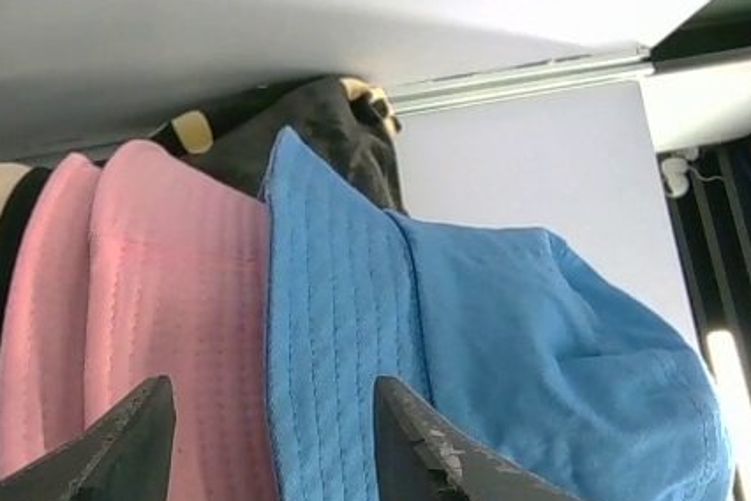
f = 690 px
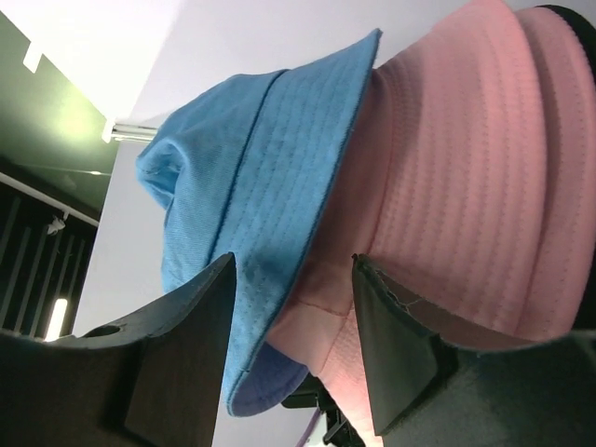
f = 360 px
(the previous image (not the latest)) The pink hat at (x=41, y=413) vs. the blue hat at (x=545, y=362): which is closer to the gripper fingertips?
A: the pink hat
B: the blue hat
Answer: A
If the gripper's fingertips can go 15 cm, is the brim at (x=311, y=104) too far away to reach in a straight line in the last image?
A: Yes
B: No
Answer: B
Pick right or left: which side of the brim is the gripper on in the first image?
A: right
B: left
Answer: B
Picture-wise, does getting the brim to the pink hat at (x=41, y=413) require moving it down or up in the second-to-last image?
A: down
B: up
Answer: A
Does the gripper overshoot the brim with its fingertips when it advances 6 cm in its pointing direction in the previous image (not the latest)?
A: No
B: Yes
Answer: B
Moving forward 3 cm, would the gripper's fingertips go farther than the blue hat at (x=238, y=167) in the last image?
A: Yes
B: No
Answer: B
